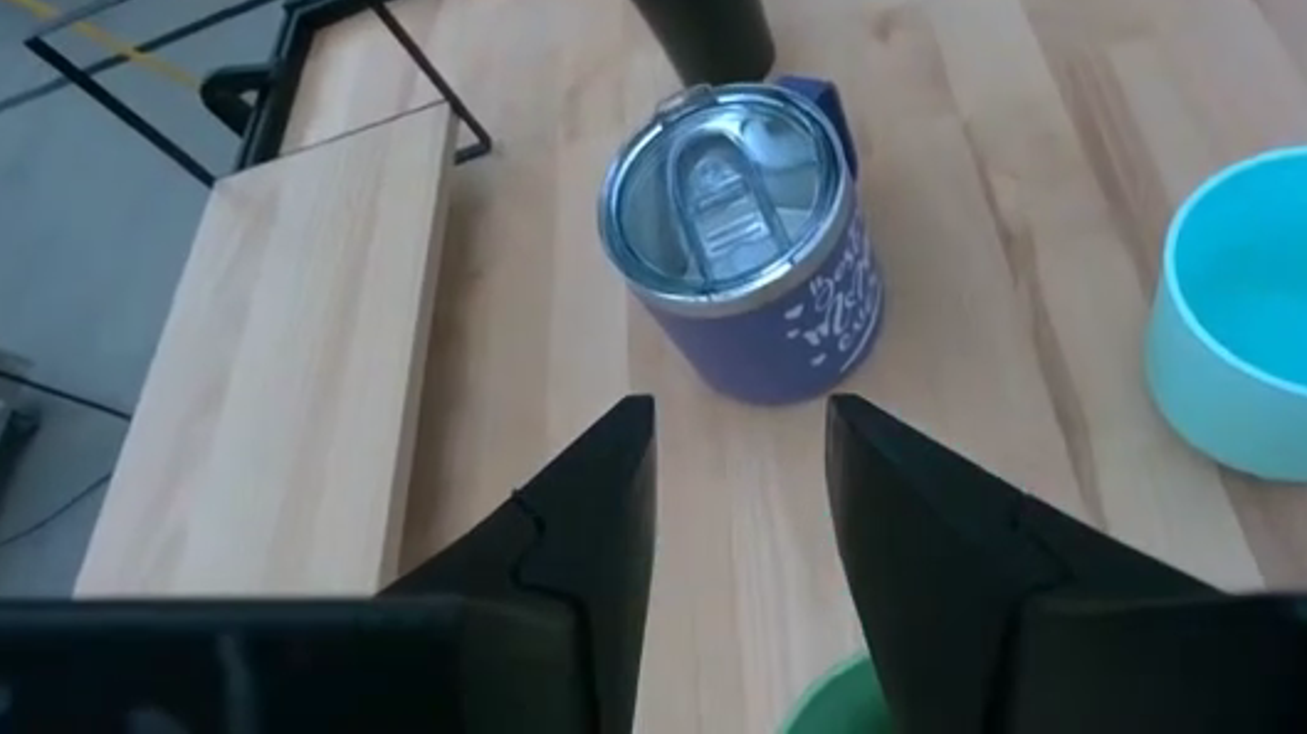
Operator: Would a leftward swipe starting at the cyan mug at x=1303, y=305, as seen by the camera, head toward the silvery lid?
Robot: Yes
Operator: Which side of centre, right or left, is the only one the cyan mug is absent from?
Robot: Left
